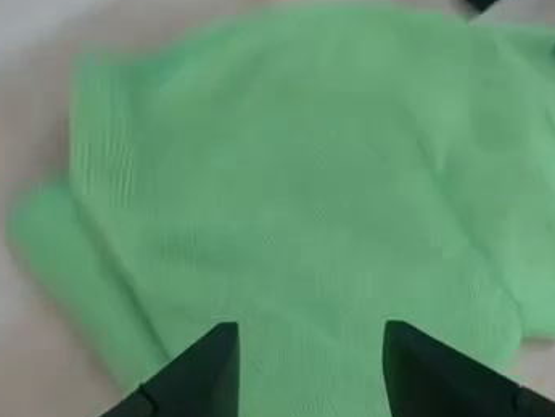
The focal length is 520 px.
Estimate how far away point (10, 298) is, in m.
0.175
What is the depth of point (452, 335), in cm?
23.9
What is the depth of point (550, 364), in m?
0.302
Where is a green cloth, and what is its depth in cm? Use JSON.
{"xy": [346, 165], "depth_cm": 23.8}
